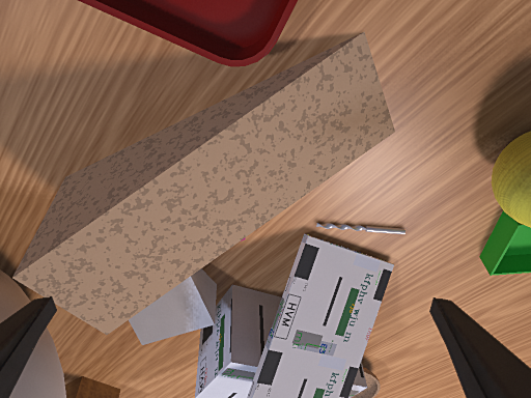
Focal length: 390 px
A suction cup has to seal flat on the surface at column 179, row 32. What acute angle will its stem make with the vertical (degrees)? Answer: 89
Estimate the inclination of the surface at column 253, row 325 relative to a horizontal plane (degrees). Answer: 90
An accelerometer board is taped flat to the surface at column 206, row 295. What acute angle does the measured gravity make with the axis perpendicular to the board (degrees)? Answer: 89
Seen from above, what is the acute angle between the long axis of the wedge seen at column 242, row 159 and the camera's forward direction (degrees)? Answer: 66
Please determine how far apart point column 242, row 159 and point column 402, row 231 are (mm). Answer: 142
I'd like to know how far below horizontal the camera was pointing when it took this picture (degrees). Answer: 47
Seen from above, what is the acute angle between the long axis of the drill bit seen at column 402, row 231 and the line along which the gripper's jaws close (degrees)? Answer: 9
